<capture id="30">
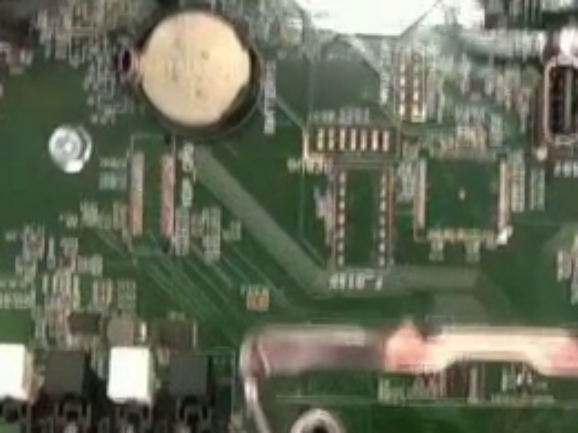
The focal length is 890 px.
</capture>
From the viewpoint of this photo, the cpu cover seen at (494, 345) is 15.9 centimeters away.
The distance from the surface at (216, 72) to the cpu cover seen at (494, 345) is 7.0 centimeters.
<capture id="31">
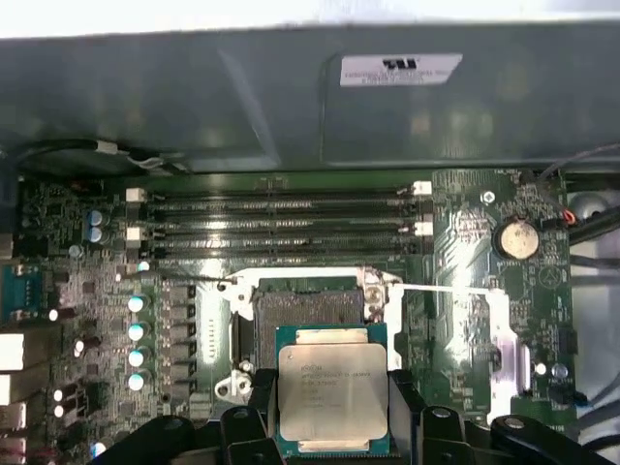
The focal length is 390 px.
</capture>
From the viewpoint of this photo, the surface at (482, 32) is 8.4 centimeters away.
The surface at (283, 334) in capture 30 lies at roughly 16.5 centimeters from the camera.
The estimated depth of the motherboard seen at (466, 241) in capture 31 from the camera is 20.9 centimeters.
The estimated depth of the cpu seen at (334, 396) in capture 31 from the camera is 15.2 centimeters.
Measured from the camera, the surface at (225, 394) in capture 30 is 16.6 centimeters away.
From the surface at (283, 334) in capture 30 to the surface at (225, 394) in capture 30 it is 1.5 centimeters.
